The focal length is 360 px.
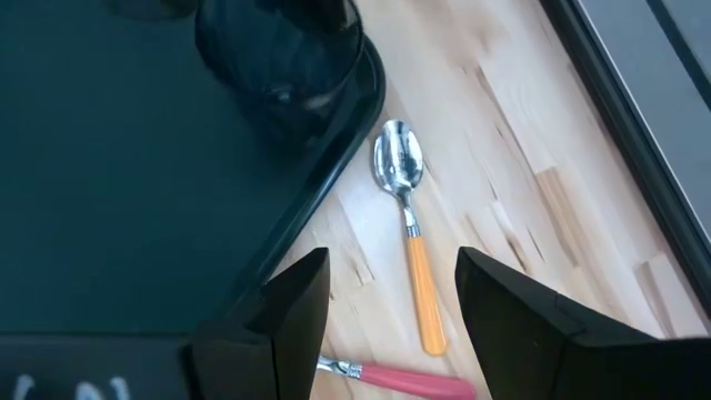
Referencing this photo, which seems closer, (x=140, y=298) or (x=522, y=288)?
(x=522, y=288)

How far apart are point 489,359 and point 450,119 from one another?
27.1 centimetres

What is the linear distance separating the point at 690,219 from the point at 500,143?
0.624 ft

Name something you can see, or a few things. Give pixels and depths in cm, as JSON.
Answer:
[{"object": "spoon", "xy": [409, 228], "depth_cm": 29.8}]

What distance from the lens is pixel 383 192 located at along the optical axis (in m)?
0.306

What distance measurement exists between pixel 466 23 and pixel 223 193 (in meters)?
0.275

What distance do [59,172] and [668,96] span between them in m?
0.536

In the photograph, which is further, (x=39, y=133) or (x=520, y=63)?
(x=520, y=63)

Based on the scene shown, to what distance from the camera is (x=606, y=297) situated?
320 millimetres

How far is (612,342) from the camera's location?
5.6 cm

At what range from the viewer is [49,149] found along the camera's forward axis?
26.9 cm

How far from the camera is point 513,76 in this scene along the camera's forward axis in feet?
1.131

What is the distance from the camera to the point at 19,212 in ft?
0.851

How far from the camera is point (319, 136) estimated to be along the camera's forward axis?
0.990 feet

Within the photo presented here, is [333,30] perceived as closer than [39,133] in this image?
Yes

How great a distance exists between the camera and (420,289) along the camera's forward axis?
29.1 centimetres

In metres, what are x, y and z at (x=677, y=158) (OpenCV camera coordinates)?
(0.298, -0.041, 0.335)

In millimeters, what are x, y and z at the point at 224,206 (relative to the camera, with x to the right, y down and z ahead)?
(-106, 3, 282)
